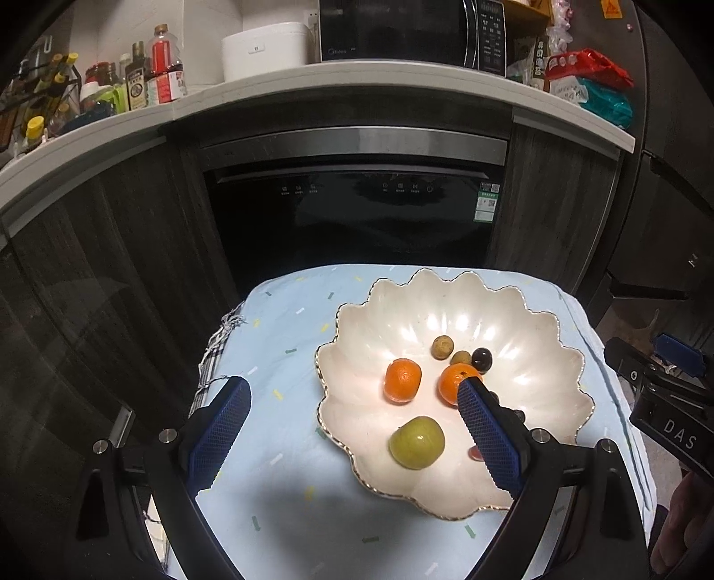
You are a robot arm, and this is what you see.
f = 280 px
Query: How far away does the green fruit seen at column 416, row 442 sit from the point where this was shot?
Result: approximately 19.7 cm
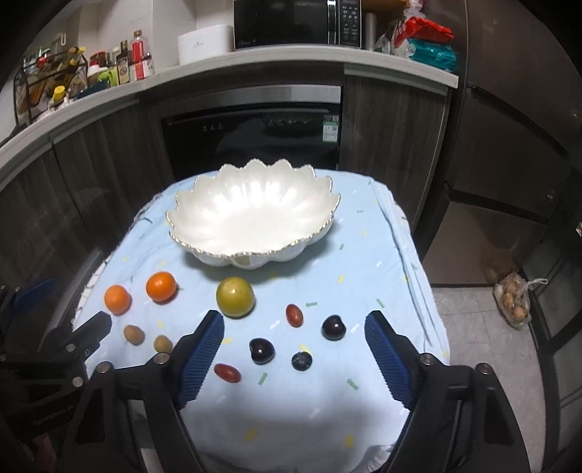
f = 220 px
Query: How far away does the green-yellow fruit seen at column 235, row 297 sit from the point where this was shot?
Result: approximately 24.7 cm
